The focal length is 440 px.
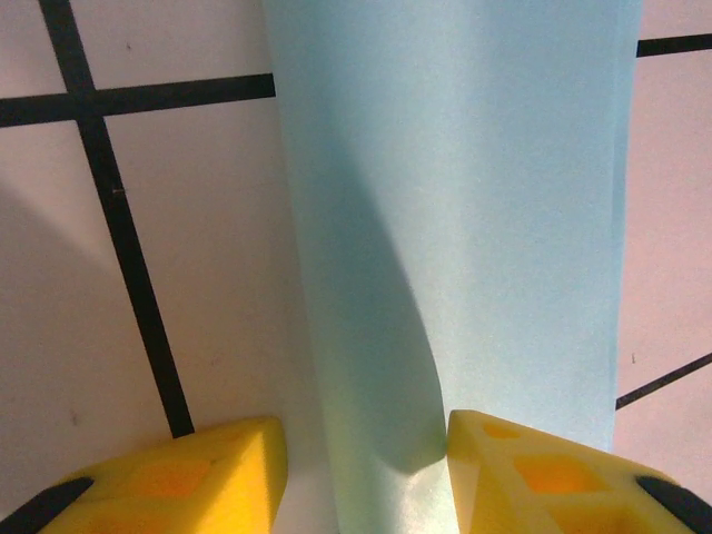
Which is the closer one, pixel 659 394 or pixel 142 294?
pixel 142 294

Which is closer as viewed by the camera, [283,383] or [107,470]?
[107,470]

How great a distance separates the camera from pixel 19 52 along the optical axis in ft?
0.208

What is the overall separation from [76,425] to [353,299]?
2.15 inches

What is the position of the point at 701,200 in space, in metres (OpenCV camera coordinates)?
(0.105, -0.021, 0.132)

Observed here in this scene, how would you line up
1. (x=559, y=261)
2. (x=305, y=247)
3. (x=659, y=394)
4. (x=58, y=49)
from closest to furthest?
1. (x=58, y=49)
2. (x=305, y=247)
3. (x=559, y=261)
4. (x=659, y=394)

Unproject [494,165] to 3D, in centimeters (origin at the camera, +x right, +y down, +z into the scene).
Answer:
(3.2, -2.4, 9.9)

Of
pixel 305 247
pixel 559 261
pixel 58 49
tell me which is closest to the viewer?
pixel 58 49

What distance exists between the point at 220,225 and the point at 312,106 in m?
0.028

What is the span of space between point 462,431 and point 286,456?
39mm

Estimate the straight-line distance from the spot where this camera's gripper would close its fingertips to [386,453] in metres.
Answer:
0.012

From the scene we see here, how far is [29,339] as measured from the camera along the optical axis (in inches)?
2.78

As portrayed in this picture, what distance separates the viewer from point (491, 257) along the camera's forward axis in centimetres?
10.4

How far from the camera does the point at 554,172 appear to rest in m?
0.107

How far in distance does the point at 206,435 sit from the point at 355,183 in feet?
0.178

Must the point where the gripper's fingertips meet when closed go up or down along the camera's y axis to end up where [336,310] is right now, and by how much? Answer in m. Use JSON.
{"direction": "up", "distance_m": 0.026}

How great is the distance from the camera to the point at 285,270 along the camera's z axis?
3.35 inches

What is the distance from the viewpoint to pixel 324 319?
90 mm

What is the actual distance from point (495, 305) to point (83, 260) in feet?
0.286

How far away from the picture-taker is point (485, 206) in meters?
0.101

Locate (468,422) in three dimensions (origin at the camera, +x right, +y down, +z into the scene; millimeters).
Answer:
(22, 29, 83)

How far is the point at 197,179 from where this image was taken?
0.076 metres

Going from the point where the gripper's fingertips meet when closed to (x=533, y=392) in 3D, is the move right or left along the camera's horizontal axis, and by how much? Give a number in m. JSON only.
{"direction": "right", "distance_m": 0.047}

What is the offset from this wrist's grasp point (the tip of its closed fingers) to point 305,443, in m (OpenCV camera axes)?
(-0.012, 0.003, 0.000)

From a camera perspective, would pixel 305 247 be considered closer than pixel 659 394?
Yes

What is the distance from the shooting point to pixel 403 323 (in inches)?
3.80

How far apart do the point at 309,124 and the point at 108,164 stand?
0.035 m
